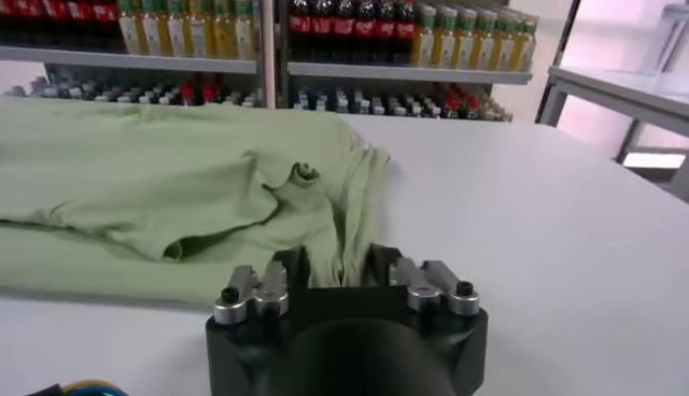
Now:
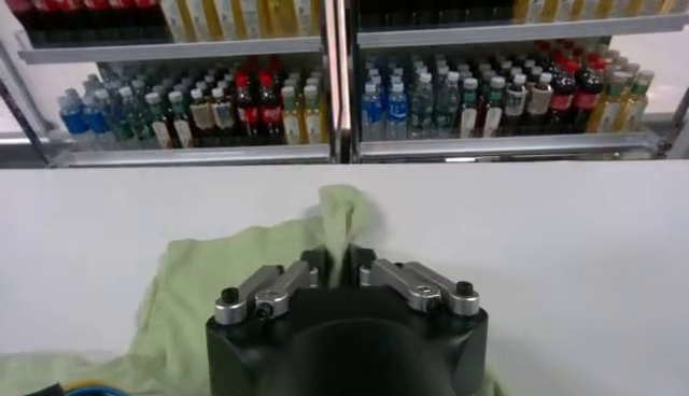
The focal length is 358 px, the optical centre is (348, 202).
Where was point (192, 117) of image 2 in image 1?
hidden
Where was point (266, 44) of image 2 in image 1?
[210, 63]
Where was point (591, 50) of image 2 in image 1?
[473, 95]
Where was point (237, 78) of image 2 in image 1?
[183, 90]
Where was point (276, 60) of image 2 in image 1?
[220, 81]
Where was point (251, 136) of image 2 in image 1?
hidden
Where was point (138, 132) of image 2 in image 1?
hidden
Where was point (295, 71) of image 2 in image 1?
[236, 90]
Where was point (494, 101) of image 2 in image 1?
hidden
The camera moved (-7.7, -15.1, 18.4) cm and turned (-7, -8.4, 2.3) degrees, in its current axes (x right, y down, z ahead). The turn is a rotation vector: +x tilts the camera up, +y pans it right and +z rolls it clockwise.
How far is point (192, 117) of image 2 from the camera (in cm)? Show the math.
Same point in image 1: hidden, so can't triangulate
Estimated depth ≈ 115.3 cm
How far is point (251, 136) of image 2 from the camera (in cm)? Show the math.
Same point in image 1: hidden, so can't triangulate
Estimated depth ≈ 115.6 cm
